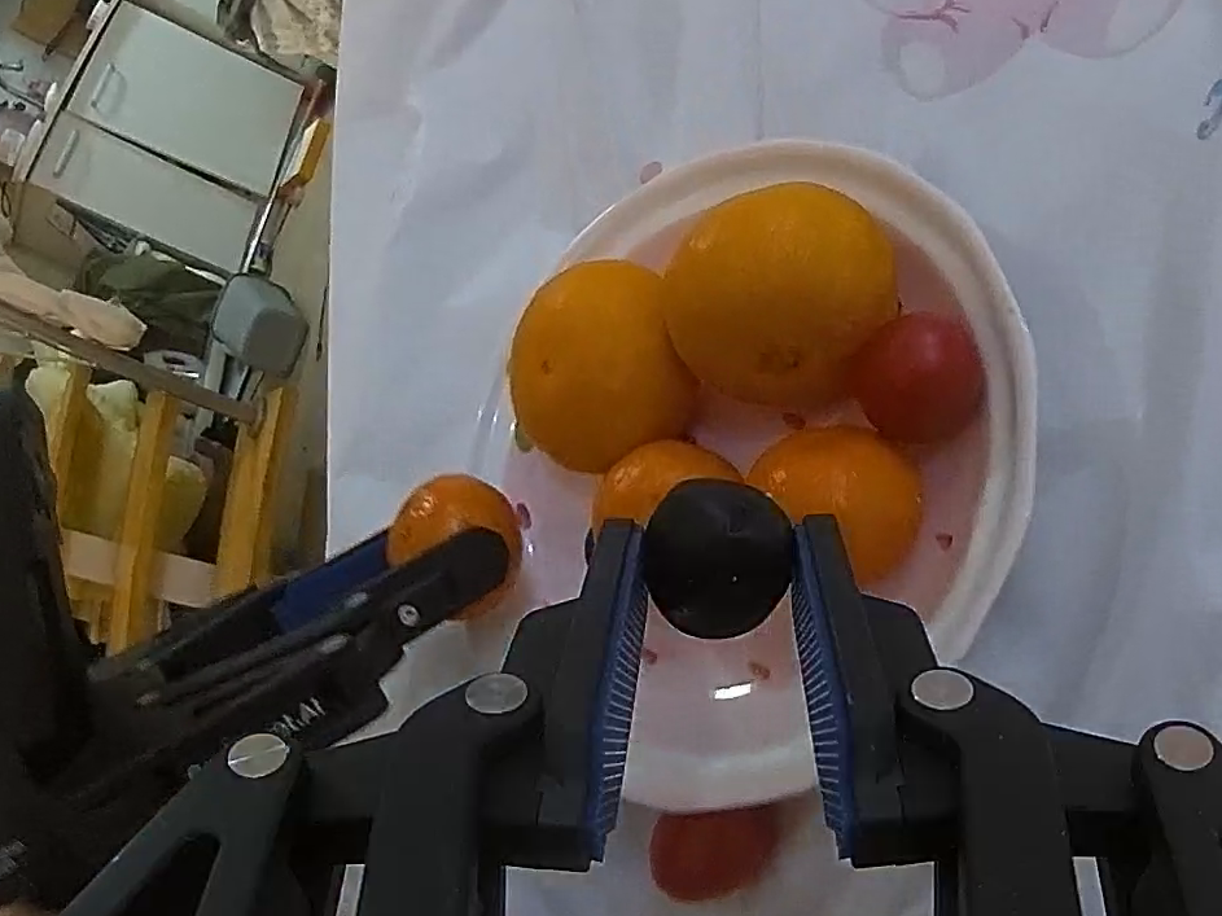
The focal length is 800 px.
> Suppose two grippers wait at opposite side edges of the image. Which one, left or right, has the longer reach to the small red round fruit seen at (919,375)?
Left.
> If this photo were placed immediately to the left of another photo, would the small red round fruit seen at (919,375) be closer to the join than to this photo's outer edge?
Yes.
